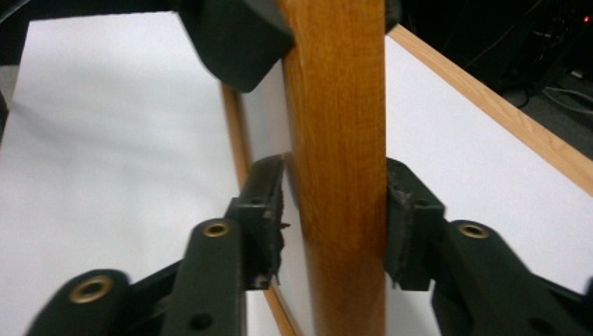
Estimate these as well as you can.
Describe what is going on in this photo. A robot gripper has its two dark fingers on either side of an upright piece of brown wood. Behind it are white surfaces with wooden edging, and a dark area with cables is visible at the upper right.
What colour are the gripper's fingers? The gripper's fingers are black.
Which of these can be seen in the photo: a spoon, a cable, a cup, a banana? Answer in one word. Cable
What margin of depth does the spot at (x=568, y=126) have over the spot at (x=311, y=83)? 55.6 inches
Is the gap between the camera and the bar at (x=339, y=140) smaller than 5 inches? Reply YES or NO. YES
